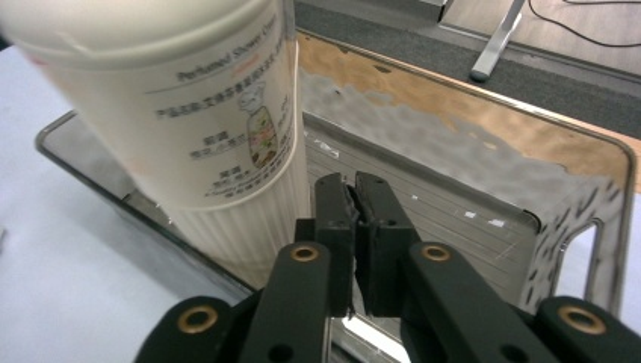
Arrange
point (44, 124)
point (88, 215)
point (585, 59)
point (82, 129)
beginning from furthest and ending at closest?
point (585, 59), point (44, 124), point (88, 215), point (82, 129)

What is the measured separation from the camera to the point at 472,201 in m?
0.226

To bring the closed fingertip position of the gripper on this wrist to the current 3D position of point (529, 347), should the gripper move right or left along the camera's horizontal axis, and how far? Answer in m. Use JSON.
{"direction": "right", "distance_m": 0.022}

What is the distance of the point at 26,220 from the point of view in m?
0.228

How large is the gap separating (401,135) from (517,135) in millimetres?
74

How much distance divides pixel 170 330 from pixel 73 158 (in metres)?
0.173

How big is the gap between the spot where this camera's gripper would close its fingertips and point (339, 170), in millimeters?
133

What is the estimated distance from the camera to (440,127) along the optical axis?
8.37 inches

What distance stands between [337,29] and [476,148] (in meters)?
1.445

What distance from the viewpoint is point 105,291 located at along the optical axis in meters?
0.199

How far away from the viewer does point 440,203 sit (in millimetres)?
227

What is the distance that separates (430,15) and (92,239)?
5.308 feet

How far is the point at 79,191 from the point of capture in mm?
241

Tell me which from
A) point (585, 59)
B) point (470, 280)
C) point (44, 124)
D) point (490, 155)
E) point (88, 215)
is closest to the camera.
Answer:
point (470, 280)

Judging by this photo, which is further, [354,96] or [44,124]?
[44,124]

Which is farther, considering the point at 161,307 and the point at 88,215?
the point at 88,215

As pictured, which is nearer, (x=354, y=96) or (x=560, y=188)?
(x=560, y=188)

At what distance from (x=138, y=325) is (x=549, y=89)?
1462 mm

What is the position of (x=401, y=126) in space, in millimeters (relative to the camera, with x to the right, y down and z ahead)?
(57, -39, 231)

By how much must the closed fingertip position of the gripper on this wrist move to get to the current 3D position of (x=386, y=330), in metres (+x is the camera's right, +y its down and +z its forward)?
(0.027, 0.073, 0.063)

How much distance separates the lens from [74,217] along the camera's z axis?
0.749 feet

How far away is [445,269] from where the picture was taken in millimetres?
65

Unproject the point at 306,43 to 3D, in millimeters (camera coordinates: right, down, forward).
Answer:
(-9, -94, 223)

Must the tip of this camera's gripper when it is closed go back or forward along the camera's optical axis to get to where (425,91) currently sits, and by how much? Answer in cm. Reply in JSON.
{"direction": "forward", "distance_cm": 8.6}

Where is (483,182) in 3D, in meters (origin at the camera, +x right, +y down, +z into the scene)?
(0.112, 0.001, 0.225)

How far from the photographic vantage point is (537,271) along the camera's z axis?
18.9 centimetres

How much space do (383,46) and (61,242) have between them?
1414 mm
